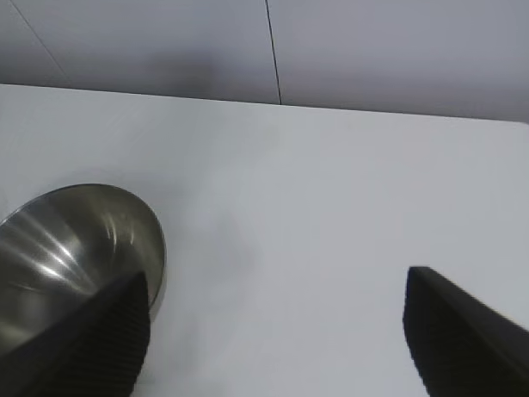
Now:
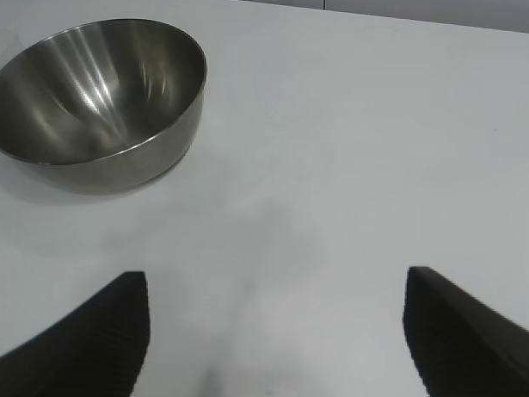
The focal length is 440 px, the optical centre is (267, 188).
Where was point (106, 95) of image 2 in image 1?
[66, 256]
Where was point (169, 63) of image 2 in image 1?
[120, 219]
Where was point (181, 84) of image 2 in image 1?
[136, 240]
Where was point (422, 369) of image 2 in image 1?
on the gripper
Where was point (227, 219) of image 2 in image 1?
[196, 391]
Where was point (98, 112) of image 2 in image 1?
[59, 276]
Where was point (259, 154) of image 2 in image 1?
[220, 303]
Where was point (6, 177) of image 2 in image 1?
out of view
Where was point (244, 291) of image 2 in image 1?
out of view
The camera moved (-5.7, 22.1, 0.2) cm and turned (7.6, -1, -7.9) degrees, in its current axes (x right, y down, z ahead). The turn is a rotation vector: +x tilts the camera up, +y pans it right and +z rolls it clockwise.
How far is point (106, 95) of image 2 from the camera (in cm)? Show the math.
In image 1: (66, 256)
Lens distortion: small
Corrected for the turn = (66, 256) rotated by (-7.6, 1, 7.9) degrees = (59, 288)
Shift in y = 288 − 95 = 193 px
Pixels from centre = 288 − 188 = 100 px
Depth = (focal length × move down − pixels from centre × move ahead) / shift = (440 × 22.1 − 100 × 0.2) / 193 = (9724 − 20) / 193 = 9704 / 193 = 50.3 cm
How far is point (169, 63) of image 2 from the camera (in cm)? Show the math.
In image 1: (120, 219)
Lens distortion: small
Corrected for the turn = (120, 219) rotated by (-7.6, 1, 7.9) degrees = (119, 258)
Shift in y = 258 − 63 = 195 px
Pixels from centre = 258 − 188 = 70 px
Depth = (focal length × move down − pixels from centre × move ahead) / shift = (440 × 22.1 − 70 × 0.2) / 195 = (9724 − 14) / 195 = 9710 / 195 = 49.8 cm
